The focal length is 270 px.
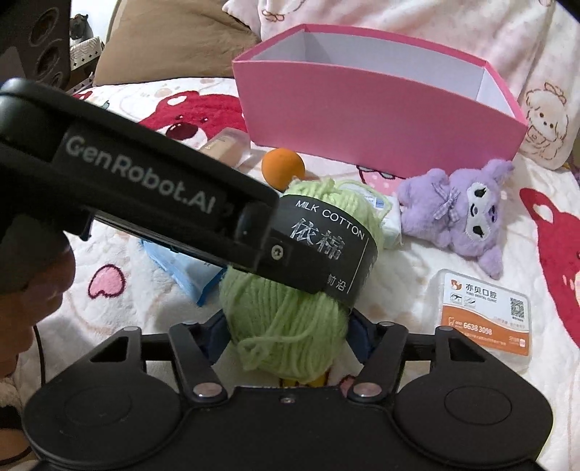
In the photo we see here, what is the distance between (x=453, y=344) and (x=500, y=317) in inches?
4.21

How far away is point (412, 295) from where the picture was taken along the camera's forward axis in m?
0.184

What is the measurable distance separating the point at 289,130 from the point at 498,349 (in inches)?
10.72

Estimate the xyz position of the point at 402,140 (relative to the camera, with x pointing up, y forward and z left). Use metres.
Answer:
(0.103, 0.220, -0.107)

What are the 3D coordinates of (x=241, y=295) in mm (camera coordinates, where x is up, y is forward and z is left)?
(-19, 117, 20)

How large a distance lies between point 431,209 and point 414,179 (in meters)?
0.030

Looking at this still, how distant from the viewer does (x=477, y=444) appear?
0.107 ft

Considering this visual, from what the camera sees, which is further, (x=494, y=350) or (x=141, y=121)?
(x=141, y=121)

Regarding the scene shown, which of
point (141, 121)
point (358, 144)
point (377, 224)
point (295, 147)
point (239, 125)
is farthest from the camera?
point (141, 121)

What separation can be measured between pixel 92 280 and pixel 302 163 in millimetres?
220

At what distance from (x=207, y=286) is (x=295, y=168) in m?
0.128

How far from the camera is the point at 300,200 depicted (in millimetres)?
126

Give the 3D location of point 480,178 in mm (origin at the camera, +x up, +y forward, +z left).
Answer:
(63, 182, -165)

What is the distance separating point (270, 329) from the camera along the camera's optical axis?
11.3 centimetres

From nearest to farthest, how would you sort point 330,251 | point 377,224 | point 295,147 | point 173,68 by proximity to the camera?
point 330,251 → point 377,224 → point 295,147 → point 173,68

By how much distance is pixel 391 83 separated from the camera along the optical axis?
0.178m

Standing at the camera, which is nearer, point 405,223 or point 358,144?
point 405,223

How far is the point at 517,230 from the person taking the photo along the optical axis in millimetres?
208

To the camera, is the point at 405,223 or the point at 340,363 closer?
the point at 340,363

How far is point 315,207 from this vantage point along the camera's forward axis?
4.88 inches

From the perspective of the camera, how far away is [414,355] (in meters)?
0.085

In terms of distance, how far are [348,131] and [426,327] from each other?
0.616ft

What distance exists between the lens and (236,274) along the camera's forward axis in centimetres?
12.2
